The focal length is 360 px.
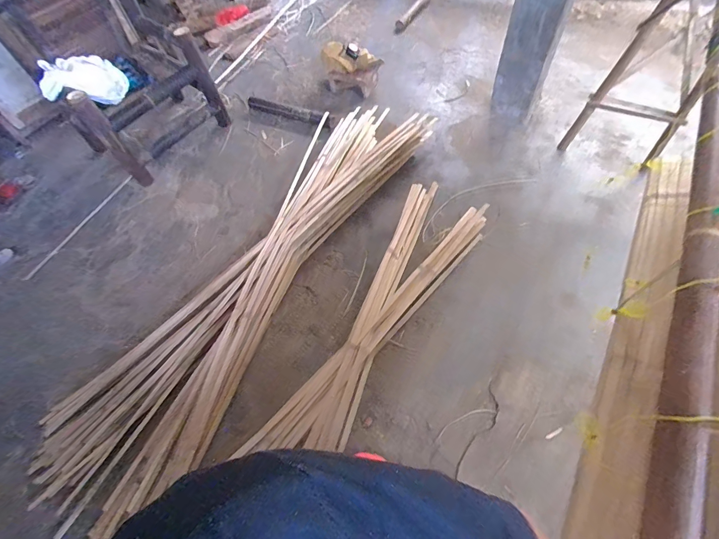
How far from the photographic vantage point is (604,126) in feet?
5.519

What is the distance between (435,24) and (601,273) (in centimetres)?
190.8

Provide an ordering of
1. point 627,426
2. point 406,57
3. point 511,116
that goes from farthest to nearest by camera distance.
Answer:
point 406,57
point 511,116
point 627,426

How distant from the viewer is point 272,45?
235.4 cm

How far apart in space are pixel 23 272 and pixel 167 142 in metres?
0.863

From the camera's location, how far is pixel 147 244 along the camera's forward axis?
1695 mm

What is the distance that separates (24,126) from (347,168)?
65.56 inches

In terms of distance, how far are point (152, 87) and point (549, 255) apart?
1.936m

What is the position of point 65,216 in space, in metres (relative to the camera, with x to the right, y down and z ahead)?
(-1.413, -0.256, 1.768)

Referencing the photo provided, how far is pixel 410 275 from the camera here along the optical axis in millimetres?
1459

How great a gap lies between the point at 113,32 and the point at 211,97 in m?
0.554

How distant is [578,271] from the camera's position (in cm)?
144.6

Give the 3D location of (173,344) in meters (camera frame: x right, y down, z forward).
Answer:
(-0.693, 0.282, 1.358)

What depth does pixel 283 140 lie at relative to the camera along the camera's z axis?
191.7cm

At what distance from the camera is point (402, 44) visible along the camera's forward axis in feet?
7.482

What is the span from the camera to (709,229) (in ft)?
1.727

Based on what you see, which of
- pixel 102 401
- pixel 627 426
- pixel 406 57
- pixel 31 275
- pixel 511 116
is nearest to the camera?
pixel 627 426

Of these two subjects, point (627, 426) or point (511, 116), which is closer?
point (627, 426)

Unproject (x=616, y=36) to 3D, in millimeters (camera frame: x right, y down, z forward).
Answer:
(1520, -1373, 2093)

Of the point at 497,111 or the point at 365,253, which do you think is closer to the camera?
the point at 365,253

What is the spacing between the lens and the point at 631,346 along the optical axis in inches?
28.41

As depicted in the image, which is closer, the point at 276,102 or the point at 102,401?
the point at 102,401

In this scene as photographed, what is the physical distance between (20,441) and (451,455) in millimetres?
1476
